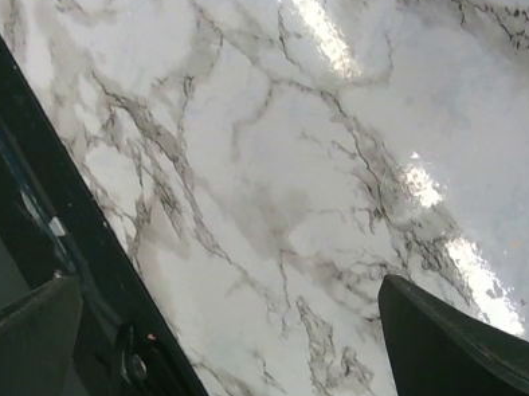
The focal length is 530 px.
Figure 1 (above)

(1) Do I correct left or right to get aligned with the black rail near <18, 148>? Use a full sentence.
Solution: The side of the gripper that the black rail near <18, 148> is on is the left.
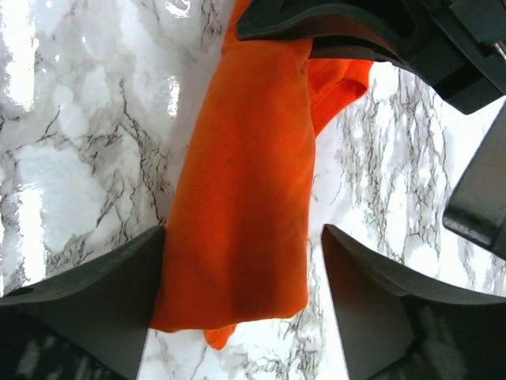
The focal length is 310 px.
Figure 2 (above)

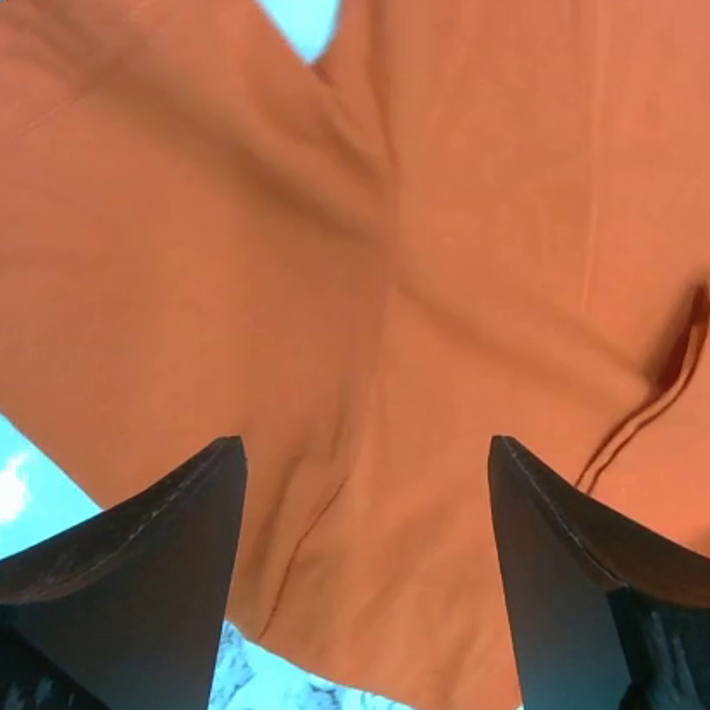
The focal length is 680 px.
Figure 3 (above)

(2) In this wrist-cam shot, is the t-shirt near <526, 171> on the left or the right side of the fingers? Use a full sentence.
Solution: For alignment with the t-shirt near <526, 171>, the direction of travel is right.
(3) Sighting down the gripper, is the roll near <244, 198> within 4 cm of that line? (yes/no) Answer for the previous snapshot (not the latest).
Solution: yes
